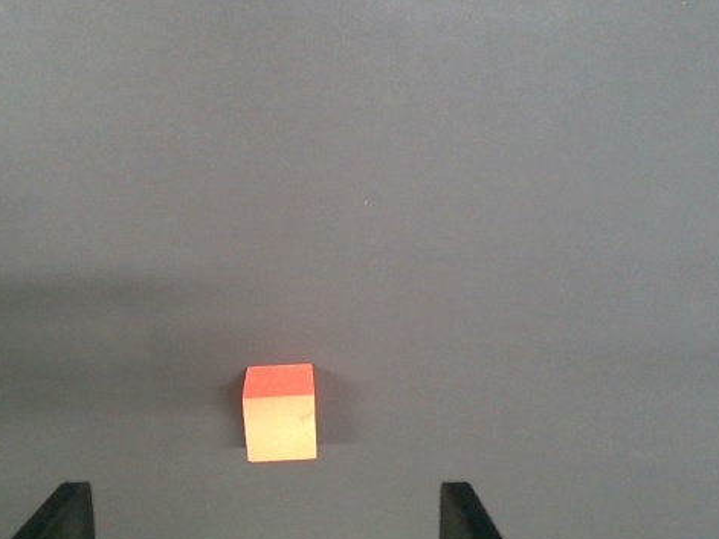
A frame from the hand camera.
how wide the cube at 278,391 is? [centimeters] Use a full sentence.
The real width of the cube at 278,391 is roughly 6.1cm.
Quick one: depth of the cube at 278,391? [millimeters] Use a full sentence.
From where the picture was taken, the cube at 278,391 is about 508mm away.
